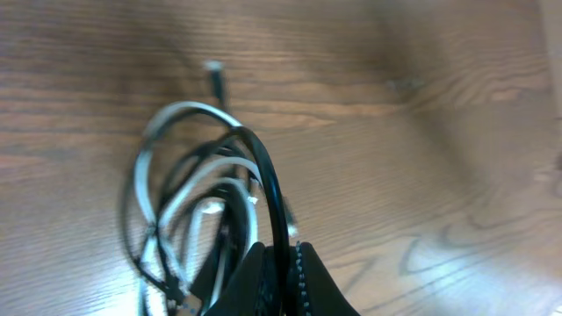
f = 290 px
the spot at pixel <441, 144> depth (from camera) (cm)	45
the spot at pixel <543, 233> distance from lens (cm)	58
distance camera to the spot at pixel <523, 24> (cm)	61
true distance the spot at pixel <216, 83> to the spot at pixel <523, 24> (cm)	70
